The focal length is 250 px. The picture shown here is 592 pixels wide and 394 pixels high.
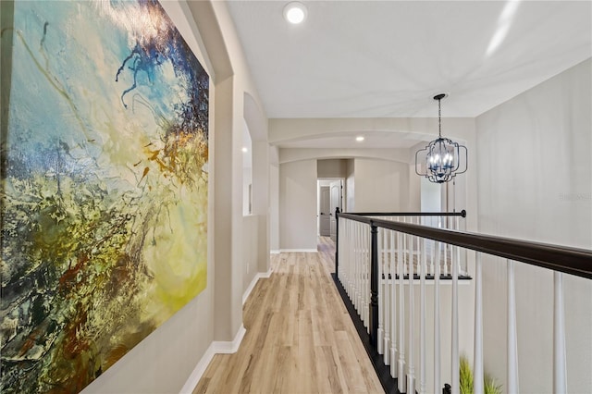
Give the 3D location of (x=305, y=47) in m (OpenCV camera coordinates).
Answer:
(0.09, -1.38, 2.31)

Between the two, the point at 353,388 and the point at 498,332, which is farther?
the point at 498,332

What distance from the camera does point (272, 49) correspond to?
2.34 metres

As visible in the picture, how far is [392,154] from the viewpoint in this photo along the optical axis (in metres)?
6.50

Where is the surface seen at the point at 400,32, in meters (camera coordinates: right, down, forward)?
(0.89, -1.39, 2.12)

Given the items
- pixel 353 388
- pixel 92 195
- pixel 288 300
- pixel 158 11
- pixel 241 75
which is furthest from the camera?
pixel 288 300

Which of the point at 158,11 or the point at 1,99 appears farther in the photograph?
the point at 158,11

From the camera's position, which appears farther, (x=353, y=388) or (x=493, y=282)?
(x=493, y=282)

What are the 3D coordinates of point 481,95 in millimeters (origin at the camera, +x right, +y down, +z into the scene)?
(2533, -1383, 3412)

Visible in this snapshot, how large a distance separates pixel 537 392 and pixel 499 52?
3957mm

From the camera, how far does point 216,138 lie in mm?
1872

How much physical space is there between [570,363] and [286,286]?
3.32m

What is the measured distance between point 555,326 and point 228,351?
188cm

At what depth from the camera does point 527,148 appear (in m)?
3.39

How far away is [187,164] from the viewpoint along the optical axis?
1.35 meters

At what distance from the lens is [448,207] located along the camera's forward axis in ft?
19.7

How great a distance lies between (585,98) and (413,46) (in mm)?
2063

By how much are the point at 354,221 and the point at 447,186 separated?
448 centimetres

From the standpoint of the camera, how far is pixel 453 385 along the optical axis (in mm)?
914

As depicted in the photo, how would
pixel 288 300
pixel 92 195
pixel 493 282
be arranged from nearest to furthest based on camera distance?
pixel 92 195, pixel 288 300, pixel 493 282

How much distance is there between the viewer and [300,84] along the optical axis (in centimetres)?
300

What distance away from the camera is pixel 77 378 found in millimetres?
697

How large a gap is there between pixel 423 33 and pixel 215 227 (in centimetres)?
236
